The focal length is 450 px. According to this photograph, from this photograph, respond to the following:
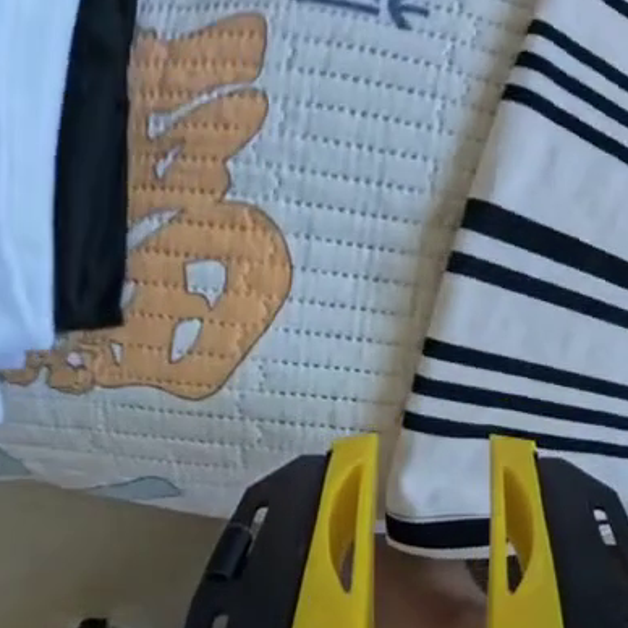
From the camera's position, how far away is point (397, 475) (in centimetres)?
20.0

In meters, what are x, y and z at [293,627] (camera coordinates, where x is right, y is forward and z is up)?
(-0.006, 0.065, -0.051)

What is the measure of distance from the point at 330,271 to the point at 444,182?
0.195 feet

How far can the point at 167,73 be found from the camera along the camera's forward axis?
17.8 cm

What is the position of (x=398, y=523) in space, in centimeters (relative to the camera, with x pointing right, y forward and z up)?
(4.0, 20.6, -10.3)

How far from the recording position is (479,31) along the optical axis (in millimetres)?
168

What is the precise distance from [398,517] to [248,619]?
15.6cm

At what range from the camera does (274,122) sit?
18.0cm

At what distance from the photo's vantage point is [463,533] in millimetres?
206

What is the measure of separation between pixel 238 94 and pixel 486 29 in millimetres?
102

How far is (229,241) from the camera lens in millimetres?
191

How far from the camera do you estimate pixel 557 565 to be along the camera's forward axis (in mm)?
65

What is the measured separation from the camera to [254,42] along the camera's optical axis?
0.570 feet

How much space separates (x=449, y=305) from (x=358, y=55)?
0.11 metres

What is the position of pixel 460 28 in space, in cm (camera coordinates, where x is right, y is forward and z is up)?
(5.1, 16.8, 12.2)

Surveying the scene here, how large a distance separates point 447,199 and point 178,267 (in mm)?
114

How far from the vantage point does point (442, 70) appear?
17.3cm
